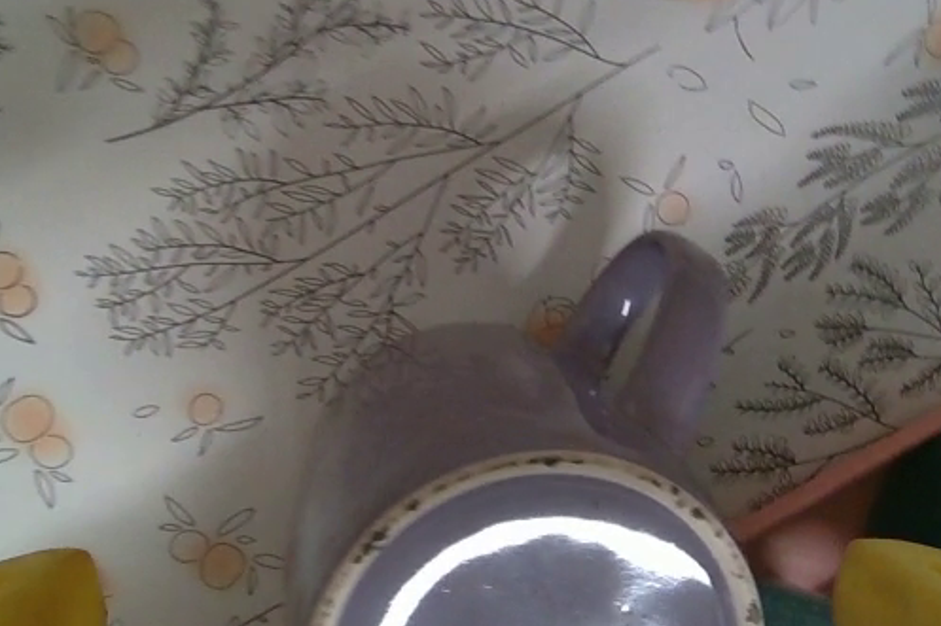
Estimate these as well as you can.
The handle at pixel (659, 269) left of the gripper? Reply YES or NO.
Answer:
NO
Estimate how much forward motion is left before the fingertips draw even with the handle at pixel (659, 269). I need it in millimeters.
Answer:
74 mm
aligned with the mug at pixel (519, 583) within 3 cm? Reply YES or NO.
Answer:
YES
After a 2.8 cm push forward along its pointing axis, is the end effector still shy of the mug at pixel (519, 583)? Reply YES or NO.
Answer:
NO
